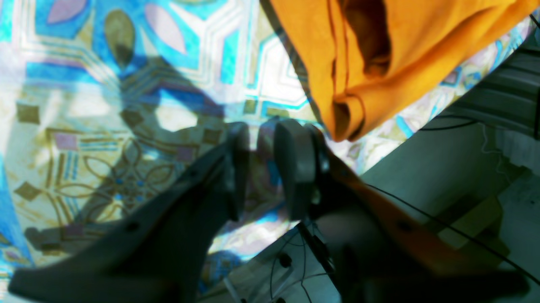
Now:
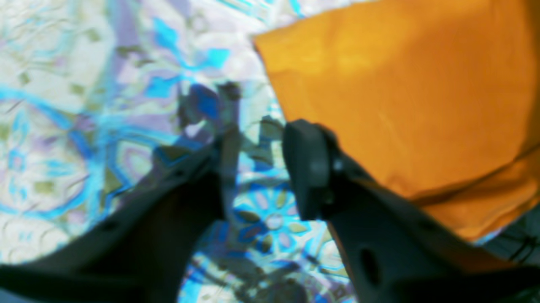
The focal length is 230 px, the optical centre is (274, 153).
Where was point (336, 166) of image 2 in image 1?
on the gripper
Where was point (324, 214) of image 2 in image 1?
on the gripper
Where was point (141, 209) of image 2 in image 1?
on the gripper
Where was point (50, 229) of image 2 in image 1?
out of view
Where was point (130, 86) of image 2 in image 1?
out of view
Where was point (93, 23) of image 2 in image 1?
out of view
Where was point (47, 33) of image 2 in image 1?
out of view
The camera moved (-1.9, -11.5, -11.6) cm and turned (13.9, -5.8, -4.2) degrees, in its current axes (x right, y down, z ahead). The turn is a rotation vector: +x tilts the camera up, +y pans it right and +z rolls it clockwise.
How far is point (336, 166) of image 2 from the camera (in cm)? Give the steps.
Match in image 1: it moves with the camera, so can't triangulate
Estimated depth ~ 8.8 cm
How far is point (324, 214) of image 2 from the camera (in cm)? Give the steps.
Match in image 1: it moves with the camera, so can't triangulate
Estimated depth ~ 9.7 cm
